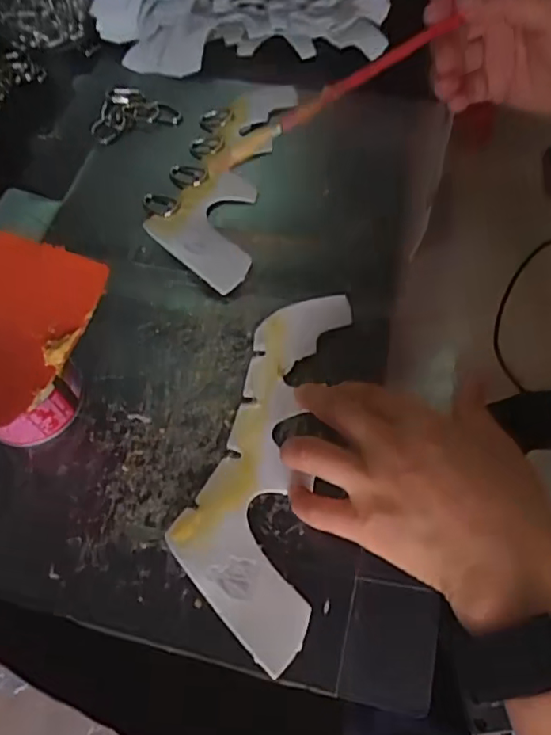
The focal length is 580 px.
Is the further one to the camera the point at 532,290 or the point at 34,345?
the point at 532,290

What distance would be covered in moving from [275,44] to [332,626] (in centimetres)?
45.0

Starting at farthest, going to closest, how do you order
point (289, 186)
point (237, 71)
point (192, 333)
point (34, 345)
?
point (237, 71), point (289, 186), point (192, 333), point (34, 345)

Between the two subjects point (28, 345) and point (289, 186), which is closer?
point (28, 345)

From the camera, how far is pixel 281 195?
43.2 cm

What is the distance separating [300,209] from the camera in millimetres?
448

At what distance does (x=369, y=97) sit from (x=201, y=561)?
10.74 inches

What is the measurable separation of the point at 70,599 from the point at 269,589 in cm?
10.4

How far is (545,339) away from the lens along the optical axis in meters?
0.686

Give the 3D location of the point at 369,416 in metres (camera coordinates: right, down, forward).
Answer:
(0.047, 0.025, 0.291)

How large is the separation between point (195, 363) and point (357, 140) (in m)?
0.178

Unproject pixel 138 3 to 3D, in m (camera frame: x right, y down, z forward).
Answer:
(-0.117, -0.312, 0.495)

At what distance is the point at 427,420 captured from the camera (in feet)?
0.924

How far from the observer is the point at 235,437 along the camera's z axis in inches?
13.41

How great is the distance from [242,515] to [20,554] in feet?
0.402

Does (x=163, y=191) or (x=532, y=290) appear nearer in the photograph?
(x=163, y=191)

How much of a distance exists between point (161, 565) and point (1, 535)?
0.093m

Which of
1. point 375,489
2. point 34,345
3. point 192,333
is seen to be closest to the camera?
point 375,489

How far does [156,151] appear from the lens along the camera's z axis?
465mm

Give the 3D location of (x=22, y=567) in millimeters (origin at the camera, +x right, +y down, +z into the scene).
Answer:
(-136, 107, 309)

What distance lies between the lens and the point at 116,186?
47.6 centimetres

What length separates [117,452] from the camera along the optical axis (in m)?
0.342

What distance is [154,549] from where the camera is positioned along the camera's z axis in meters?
0.314
